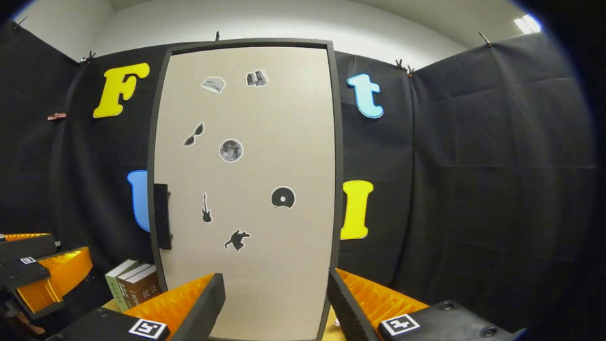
Pixel (429, 80) or pixel (167, 160): which one is nearer the camera?

Pixel (167, 160).

Relative to the camera, is pixel (410, 73) farther off than pixel (123, 187)? True or false?

True.

Judge whether pixel (234, 221) lies more than 90 centimeters away from the camera. True or false?

False.

Compute the norm of the vector from pixel (167, 160) to pixel (234, 221).

Around 18.0 centimeters.

Can you tell how far pixel (128, 71) is from the camera?

Around 70.5 centimeters.

Depth of pixel (451, 156) from the viewer?

Around 77.8 centimeters.

